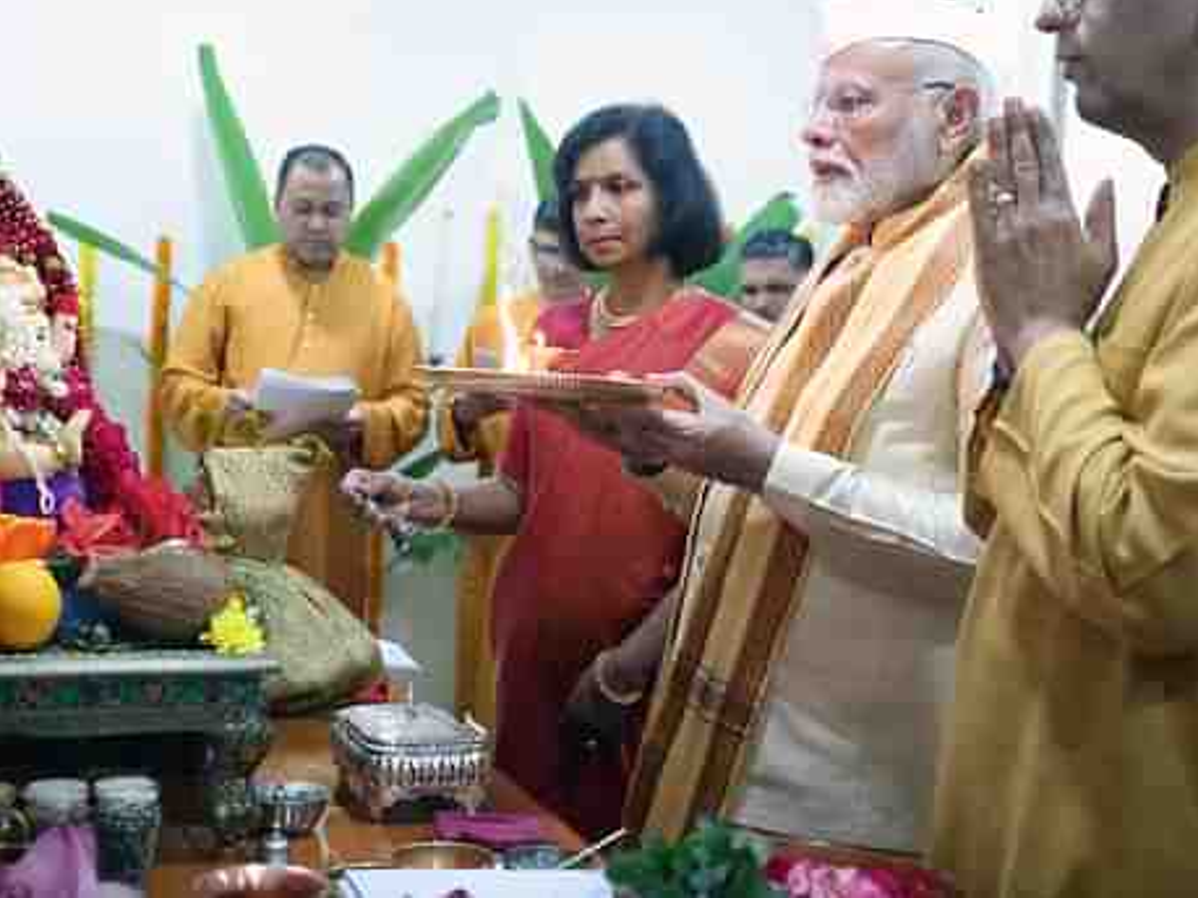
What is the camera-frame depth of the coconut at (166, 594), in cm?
162.6
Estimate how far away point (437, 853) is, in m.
1.576
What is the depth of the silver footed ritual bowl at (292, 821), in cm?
163.3
